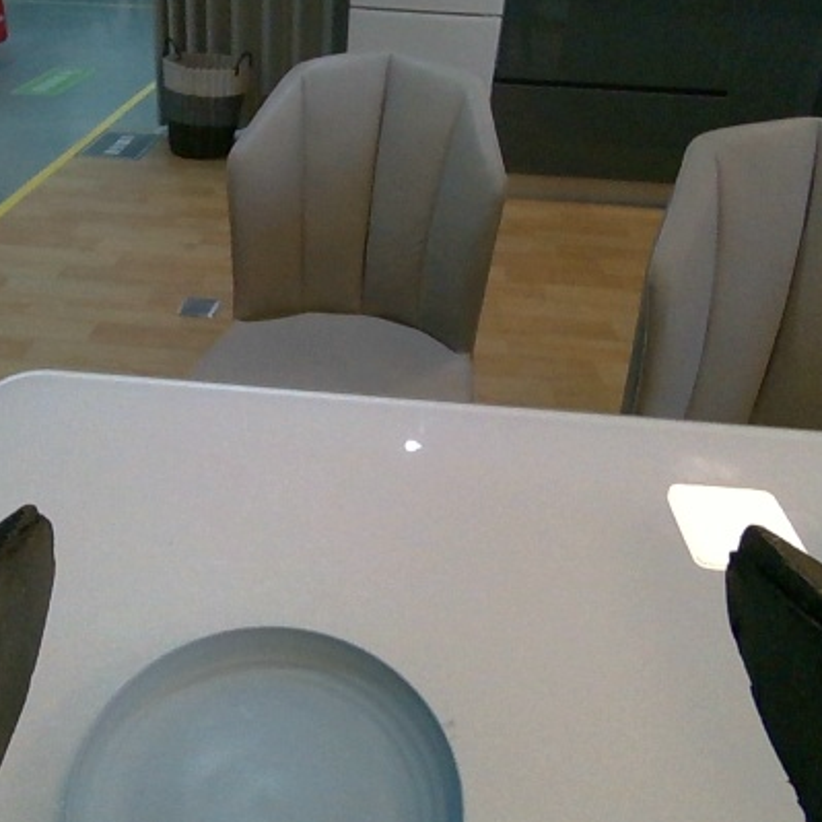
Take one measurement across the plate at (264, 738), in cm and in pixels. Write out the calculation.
Actual span ≈ 19.5 cm
Edges: (87, 739), (446, 739)
Span in pixels = 446 - 87 = 359 px
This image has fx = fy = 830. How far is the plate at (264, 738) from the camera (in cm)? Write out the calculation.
Distance = focal length * actual span / span in pixels = 830 * 19.5 / 359 = 45.1 cm
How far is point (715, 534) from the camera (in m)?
0.635
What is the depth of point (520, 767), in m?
0.446
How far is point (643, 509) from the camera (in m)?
0.656
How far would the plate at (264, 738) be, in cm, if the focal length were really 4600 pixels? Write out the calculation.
Distance = focal length * actual span / span in pixels = 4600 * 19.5 / 359 = 249.9 cm
